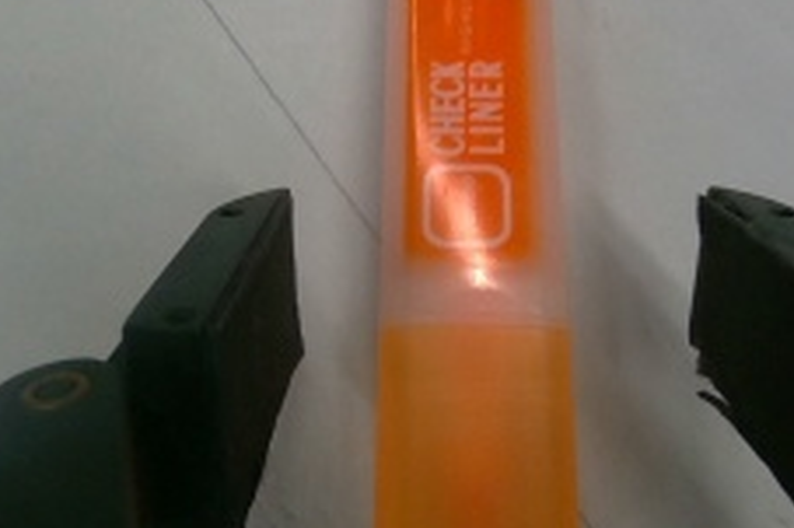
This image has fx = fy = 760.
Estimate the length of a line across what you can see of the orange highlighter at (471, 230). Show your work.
Actual size ≈ 2.5 cm
Endpoints: (383, 230), (561, 230)
Apparent size = 561 − 383 = 178 px
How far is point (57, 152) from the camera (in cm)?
12.5
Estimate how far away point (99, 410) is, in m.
0.062
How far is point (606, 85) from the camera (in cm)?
12.8
